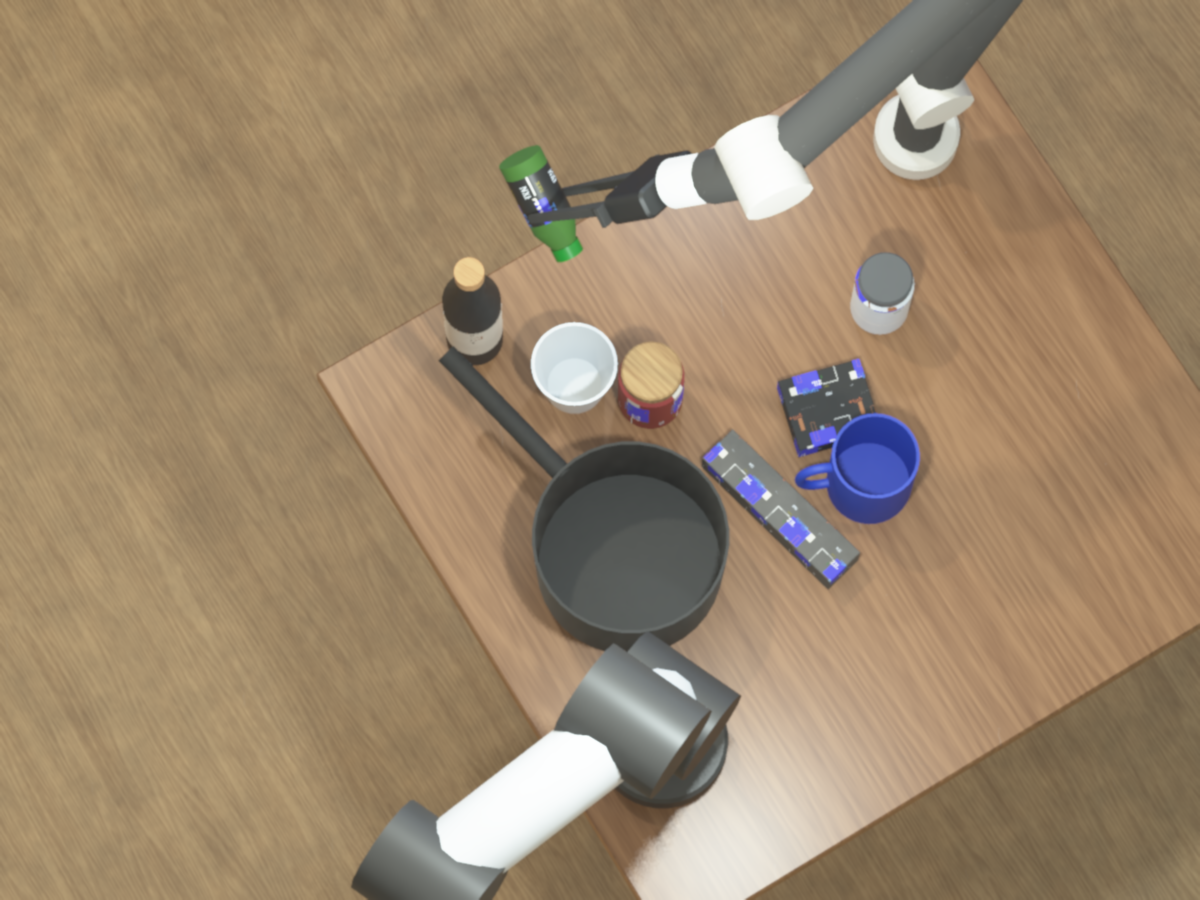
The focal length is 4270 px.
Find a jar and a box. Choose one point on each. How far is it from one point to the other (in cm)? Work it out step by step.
Jar: at (882, 293), depth ≈ 438.7 cm
Box: at (780, 509), depth ≈ 439.9 cm
Offset in the image plane ≈ 24.6 cm
Depth offset = 439.9 − 438.7 = 1.2 cm
Distance = √(offset in the image plane² + depth offset²) = √(24.6² + 1.2²) = 24.6 cm
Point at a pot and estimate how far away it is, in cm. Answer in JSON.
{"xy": [617, 532], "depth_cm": 442.6}
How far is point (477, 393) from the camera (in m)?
4.330
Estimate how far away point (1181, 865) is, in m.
5.130
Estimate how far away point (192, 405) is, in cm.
527.6
